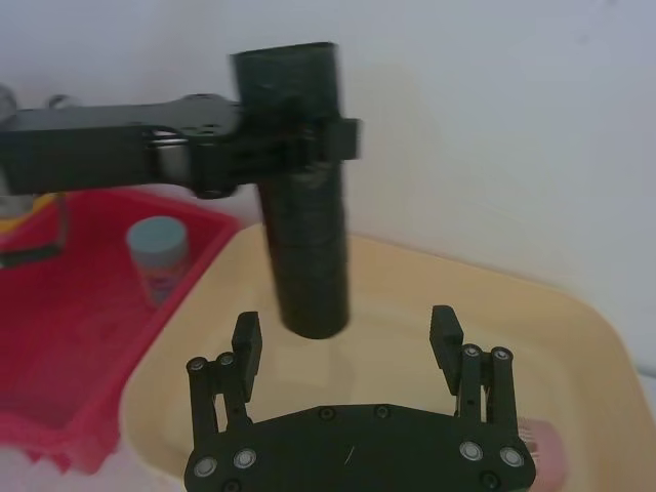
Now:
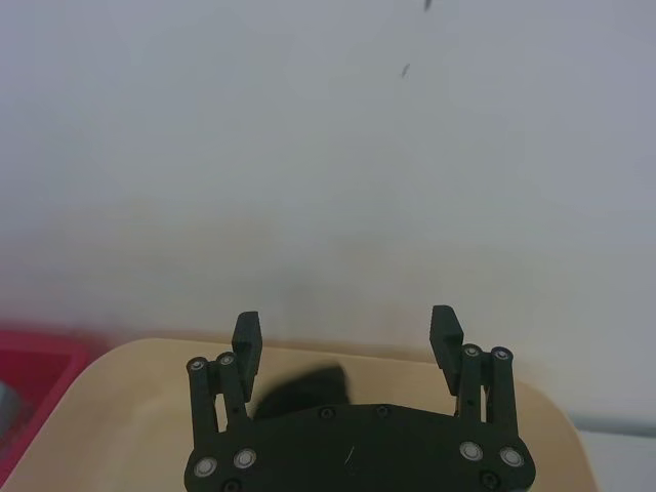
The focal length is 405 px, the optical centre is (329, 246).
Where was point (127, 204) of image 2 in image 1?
hidden
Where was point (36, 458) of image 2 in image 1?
[211, 283]
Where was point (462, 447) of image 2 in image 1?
on the gripper
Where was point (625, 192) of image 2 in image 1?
out of view
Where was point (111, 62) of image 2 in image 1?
out of view
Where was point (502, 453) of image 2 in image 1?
on the gripper
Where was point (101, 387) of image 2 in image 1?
[246, 255]
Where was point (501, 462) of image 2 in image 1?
on the gripper
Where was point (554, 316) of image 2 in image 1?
[614, 256]
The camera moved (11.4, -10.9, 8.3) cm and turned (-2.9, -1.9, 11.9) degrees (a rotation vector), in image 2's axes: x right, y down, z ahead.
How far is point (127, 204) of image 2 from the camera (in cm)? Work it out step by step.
In image 1: hidden, so can't triangulate
Depth by eye ~ 24.3 cm
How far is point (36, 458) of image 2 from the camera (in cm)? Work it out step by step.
In image 1: (211, 283)
Lens distortion: small
With the camera's turn undone = (211, 283) rotated by (2.9, 1.9, -11.9) degrees = (234, 284)
Disparity in x = 234 - 36 = 198 px
Pixels from centre = 234 - 329 = -95 px
Depth = (focal length * move right - pixels from centre * move ahead) / disparity = (405 * 11.4 - (-95) * 8.3) / 198 = (4617 - (-788.5)) / 198 = 5405.5 / 198 = 27.3 cm
